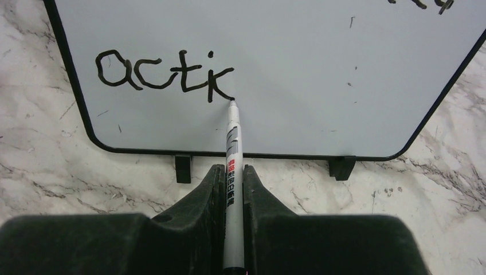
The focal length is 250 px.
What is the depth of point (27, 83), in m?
0.236
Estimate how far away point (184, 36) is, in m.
0.165
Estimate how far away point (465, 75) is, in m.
0.353
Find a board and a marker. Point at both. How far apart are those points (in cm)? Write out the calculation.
Board: at (338, 71), depth ≈ 19.1 cm
Marker: at (233, 250), depth ≈ 9.9 cm
Difference in the image plane ≈ 12.4 cm
Depth difference = 19.1 - 9.9 = 9.2 cm
Distance = sqrt(difference in the image plane^2 + depth difference^2) = sqrt(12.4^2 + 9.2^2) = 15.4 cm
